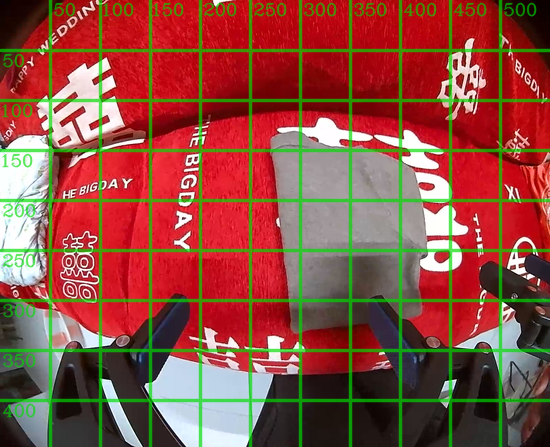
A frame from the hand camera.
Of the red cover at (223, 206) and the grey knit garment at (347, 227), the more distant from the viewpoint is the red cover.
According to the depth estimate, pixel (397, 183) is 30.4cm from the camera.
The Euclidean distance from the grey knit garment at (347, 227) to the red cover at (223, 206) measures 20.7cm.
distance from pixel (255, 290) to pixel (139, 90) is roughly 46.7cm
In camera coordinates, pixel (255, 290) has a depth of 32.7cm.
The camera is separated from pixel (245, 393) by 79.9cm.
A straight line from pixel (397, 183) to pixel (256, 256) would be 26.2cm long.
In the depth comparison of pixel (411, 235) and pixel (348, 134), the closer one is pixel (411, 235).
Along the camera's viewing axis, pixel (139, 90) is 29.9cm out.
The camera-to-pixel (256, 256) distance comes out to 33.5cm.
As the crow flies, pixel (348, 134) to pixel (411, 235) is 23.6cm.
